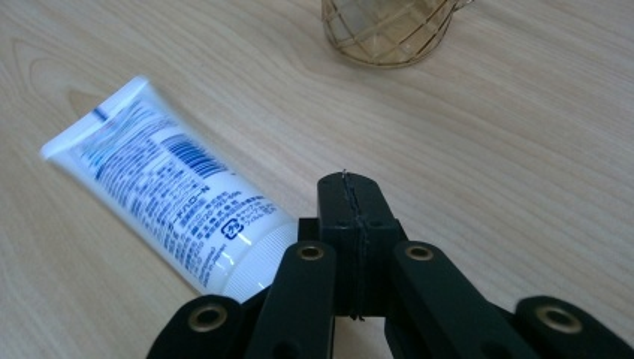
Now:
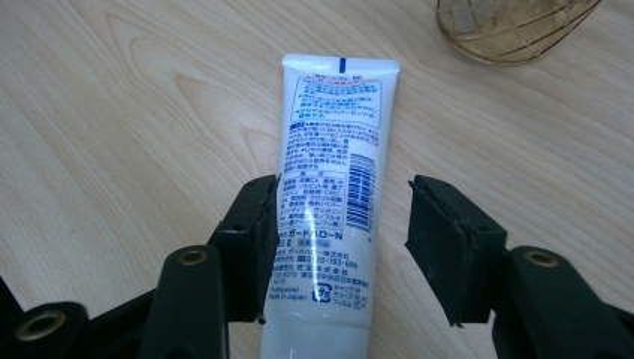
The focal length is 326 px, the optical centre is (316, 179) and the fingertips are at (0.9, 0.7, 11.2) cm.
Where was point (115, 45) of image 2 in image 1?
[16, 66]
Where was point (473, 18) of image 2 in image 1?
[343, 24]
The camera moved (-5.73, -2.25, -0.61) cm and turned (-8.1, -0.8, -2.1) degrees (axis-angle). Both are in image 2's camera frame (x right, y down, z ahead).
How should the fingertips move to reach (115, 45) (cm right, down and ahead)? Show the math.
Same point in image 1: (16, 66)
Lens distortion: small
Without the rotation = (16, 66) rotated by (8.1, 0.8, 2.1) degrees = (11, 1)
Parallax in x = 11 - 115 = -104 px
Pixels from centre = 11 - 316 = -305 px
Depth = (focal length * move right - pixels from centre * move ahead) / parallax = (326 * (-5.73) - (-305) * (-0.61)) / (-104) = (-1867.98 - 186.05) / (-104) = -2054.03 / (-104) = 19.8 cm
Right of the camera = (x - centre x) * depth / focal length = (115 - 316) * 19.8 / 326 = -12.2 cm
Down from the camera = (y - centre y) * depth / focal length = (45 - 179) * 19.8 / 326 = -8.1 cm
Offset = (right, down, depth) - fingertips = (-12.2, -8.1, 19.8) - (0.9, 0.7, 11.2) = (-13.1, -8.8, 8.6) cm
Between the fingers? no
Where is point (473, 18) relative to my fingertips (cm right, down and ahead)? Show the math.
Same point in image 1: (343, 24)
Lens distortion: small
Without the rotation = (343, 24) rotated by (8.1, 0.8, 2.1) degrees = (357, -36)
Parallax in x = 357 - 473 = -116 px
Pixels from centre = 357 - 316 = 41 px
Depth = (focal length * move right - pixels from centre * move ahead) / parallax = (326 * (-5.73) - 41 * (-0.61)) / (-116) = (-1867.98 - (-25.01)) / (-116) = -1842.97 / (-116) = 15.9 cm
Right of the camera = (x - centre x) * depth / focal length = (473 - 316) * 15.9 / 326 = 7.7 cm
Down from the camera = (y - centre y) * depth / focal length = (18 - 179) * 15.9 / 326 = -7.9 cm
Offset = (right, down, depth) - fingertips = (7.7, -7.9, 15.9) - (0.9, 0.7, 11.2) = (6.8, -8.6, 4.7) cm
Between the fingers? no
